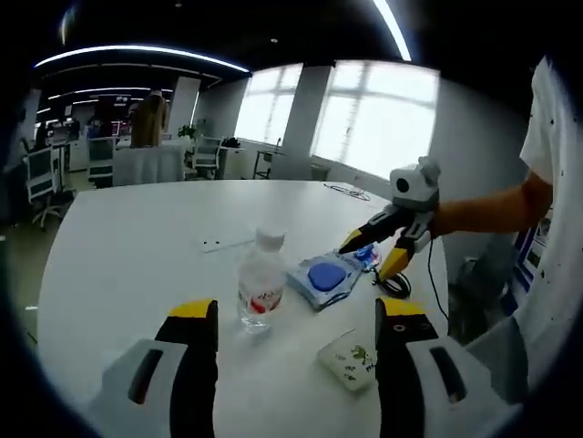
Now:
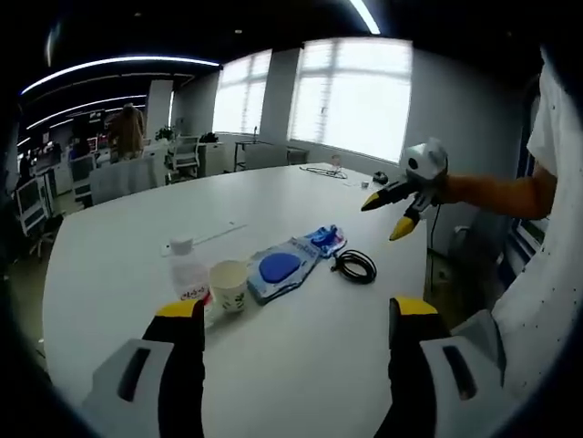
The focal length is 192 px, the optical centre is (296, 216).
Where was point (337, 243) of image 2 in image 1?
[373, 259]
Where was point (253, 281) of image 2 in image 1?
[308, 287]
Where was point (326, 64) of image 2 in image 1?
[355, 85]
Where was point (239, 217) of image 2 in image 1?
[277, 224]
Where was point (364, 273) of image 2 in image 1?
[400, 289]
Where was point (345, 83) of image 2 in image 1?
[372, 106]
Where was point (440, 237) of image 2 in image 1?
[448, 267]
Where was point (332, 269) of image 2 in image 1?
[373, 283]
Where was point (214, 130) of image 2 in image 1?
[236, 135]
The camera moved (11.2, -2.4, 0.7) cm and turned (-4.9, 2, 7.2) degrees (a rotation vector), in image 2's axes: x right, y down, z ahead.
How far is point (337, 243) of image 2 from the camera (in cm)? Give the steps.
In image 1: (373, 259)
Lens distortion: too large to triangulate
Depth by eye: about 57.3 cm
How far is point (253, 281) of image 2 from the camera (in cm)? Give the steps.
In image 1: (308, 287)
Lens distortion: small
Without the rotation = (308, 287) rotated by (4.9, -2, -7.2) degrees = (309, 267)
Shift in x = 309 - 253 = 56 px
Pixels from centre = 309 - 296 = 13 px
Depth = (focal length * move right - pixels from centre * move ahead) / shift = (192 * 11.2 - 13 * 0.7) / 56 = (2150.4 - 9.1) / 56 = 2141.3 / 56 = 38.2 cm
